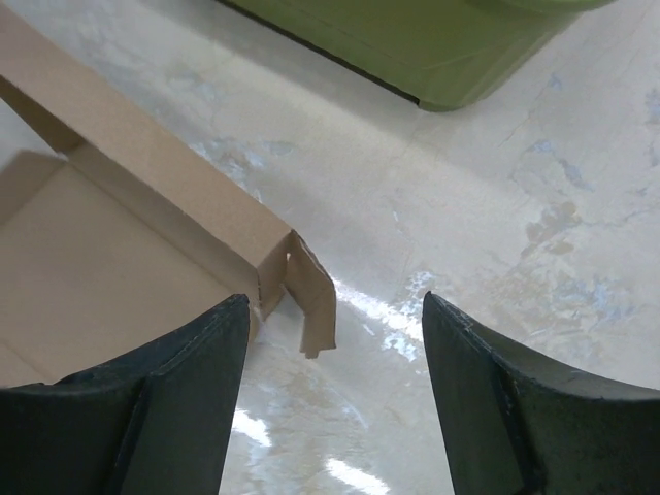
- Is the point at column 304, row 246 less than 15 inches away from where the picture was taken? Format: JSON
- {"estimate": true}
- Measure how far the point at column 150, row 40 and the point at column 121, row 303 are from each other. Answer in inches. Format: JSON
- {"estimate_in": 8.9}
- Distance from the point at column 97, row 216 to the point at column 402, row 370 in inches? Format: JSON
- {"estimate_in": 10.8}
